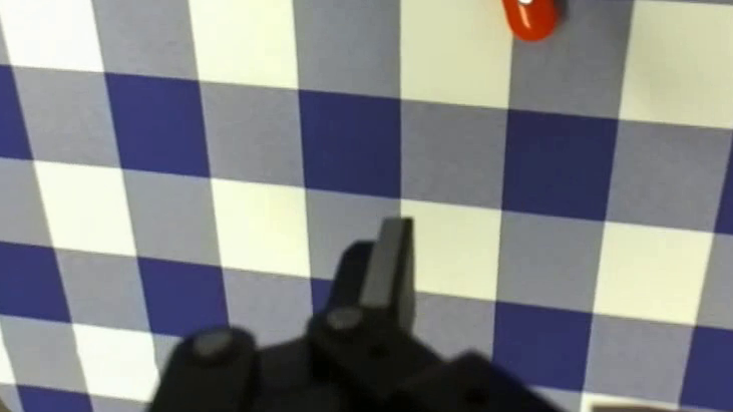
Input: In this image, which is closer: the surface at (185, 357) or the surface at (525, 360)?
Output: The surface at (185, 357).
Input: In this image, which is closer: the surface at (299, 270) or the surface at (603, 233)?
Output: The surface at (603, 233).
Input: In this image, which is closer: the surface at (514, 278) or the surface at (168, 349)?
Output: The surface at (514, 278).
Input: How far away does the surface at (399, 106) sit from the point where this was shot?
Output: 0.284 m.
